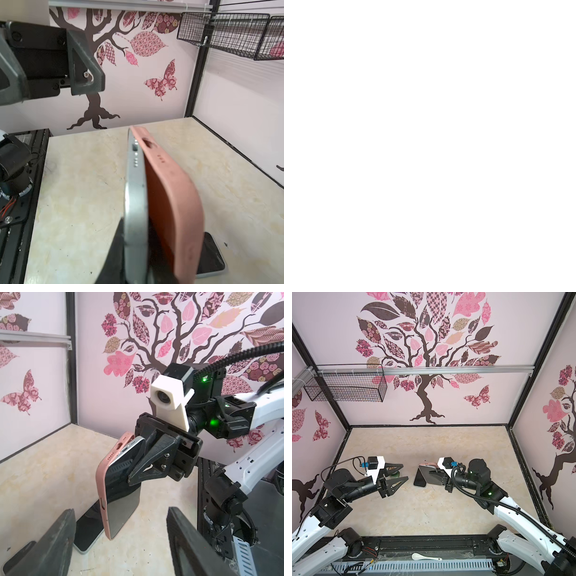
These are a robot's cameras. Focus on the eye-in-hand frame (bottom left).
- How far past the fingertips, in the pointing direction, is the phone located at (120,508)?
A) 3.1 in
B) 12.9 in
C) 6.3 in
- A
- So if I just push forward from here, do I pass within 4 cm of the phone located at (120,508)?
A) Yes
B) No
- B
